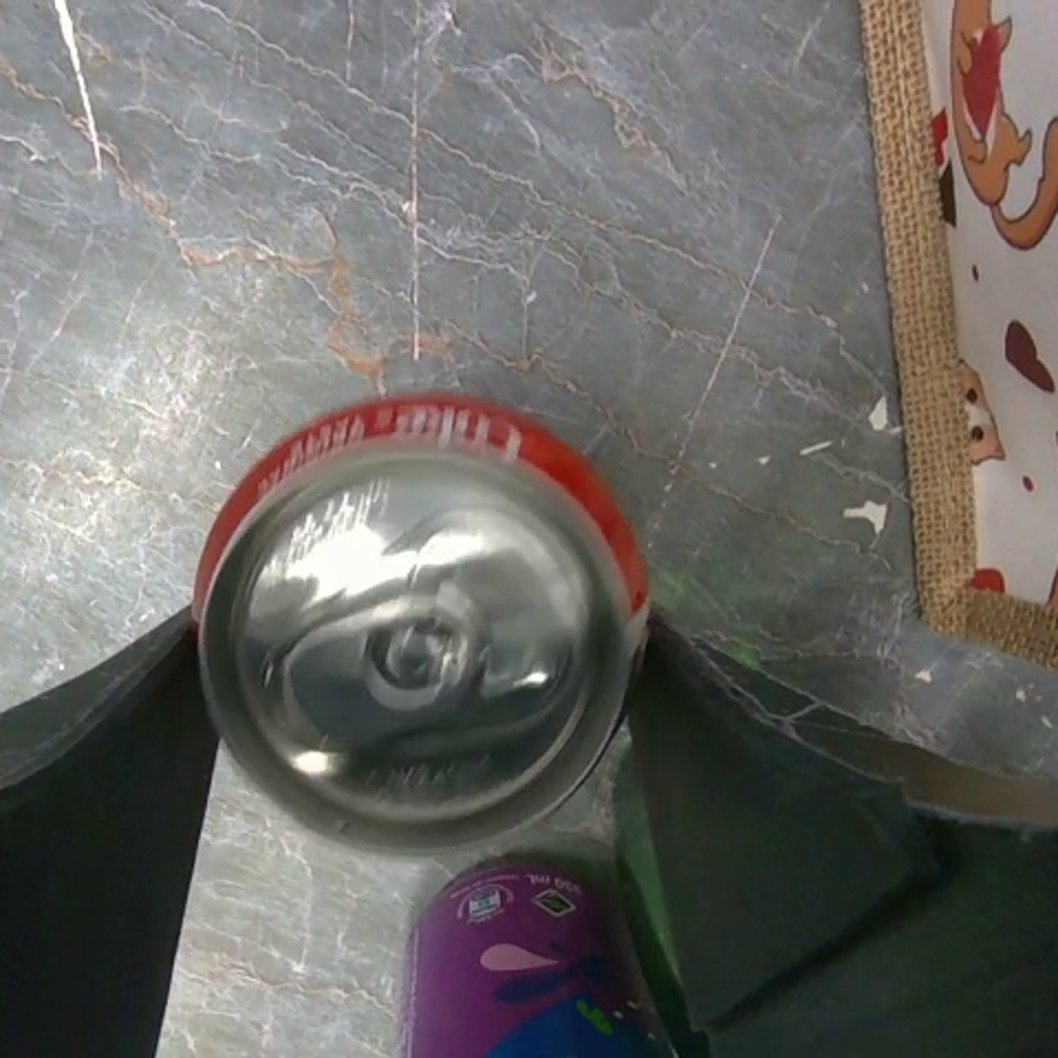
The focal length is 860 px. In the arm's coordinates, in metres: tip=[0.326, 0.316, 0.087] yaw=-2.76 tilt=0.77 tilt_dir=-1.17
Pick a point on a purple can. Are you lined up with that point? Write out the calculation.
Purple can: pixel (519, 975)
Spot straight below the gripper: (423, 629)
Offset right in the picture ≈ 0.019 m
Offset up in the picture ≈ -0.083 m
Picture right, in the arm's axes = (cos(yaw), sin(yaw)) = (cos(-2.76), sin(-2.76)) = (-0.928, -0.372)
Picture up, in the arm's axes = (-sin(yaw), cos(yaw)) = (0.372, -0.928)
Move = offset right × picture right + offset up × picture up = 0.019 × (-0.928, -0.372) + (-0.083) × (0.372, -0.928) = (-0.049, 0.070) m
New position = tip + move = (0.326, 0.316) + (-0.049, 0.070) = (0.277, 0.386) m
Distance to move = √((-0.049)² + 0.070²) = 0.085 m
Lined up (within 0.02 m)? 0.085 ≥ 0.02, so no
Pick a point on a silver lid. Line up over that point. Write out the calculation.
Silver lid: pixel (417, 616)
Spot straight below the gripper: (423, 629)
Offset right in the picture ≈ 0.000 m
Offset up in the picture ≈ 0.008 m
Picture right, in the arm's axes = (cos(yaw), sin(yaw)) = (cos(-2.76), sin(-2.76)) = (-0.928, -0.372)
Picture up, in the arm's axes = (-sin(yaw), cos(yaw)) = (0.372, -0.928)
Move = offset right × picture right + offset up × picture up = 0.000 × (-0.928, -0.372) + 0.008 × (0.372, -0.928) = (0.003, -0.007) m
New position = tip + move = (0.326, 0.316) + (0.003, -0.007) = (0.329, 0.309) m
Distance to move = √(0.003² + (-0.007)²) = 0.008 m
Lined up before the move (within 0.02 m)? 0.008 < 0.02, so yes
